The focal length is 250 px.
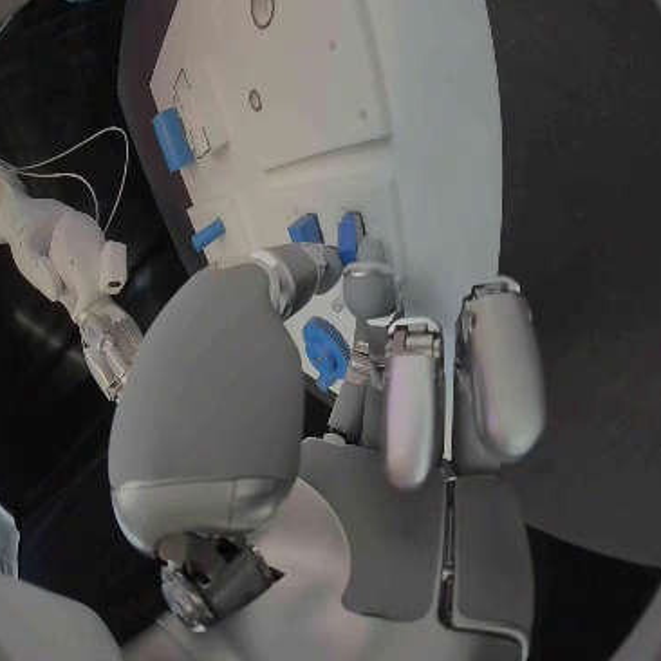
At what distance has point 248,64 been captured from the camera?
4.53 inches

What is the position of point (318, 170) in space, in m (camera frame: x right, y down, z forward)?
(-0.007, -0.081, 0.141)

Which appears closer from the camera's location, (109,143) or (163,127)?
(163,127)

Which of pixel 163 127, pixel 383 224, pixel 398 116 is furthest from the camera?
pixel 163 127

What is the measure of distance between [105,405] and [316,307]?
1.515 meters

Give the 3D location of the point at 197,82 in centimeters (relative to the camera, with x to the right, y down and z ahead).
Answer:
(-11.1, -16.5, 14.3)

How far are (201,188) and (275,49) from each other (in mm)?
223

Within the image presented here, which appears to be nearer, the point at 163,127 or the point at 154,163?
the point at 163,127

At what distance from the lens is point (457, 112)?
7.7 cm

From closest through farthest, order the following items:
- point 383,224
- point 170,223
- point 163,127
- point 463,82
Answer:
point 463,82, point 383,224, point 163,127, point 170,223

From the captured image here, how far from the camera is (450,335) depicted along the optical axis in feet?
0.475

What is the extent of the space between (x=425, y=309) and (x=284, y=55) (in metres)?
0.147

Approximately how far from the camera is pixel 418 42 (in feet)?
0.223

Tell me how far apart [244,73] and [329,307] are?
166 mm

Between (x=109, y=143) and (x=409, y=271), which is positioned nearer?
(x=409, y=271)

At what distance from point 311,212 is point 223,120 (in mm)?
116

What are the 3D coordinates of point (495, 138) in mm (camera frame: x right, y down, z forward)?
(68, -60, 73)

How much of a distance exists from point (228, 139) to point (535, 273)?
0.781ft

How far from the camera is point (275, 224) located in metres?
0.196

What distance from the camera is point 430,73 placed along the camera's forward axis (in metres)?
0.073

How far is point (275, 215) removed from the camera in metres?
0.188

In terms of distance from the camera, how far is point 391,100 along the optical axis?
0.090m

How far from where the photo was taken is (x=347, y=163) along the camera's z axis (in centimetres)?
12.6
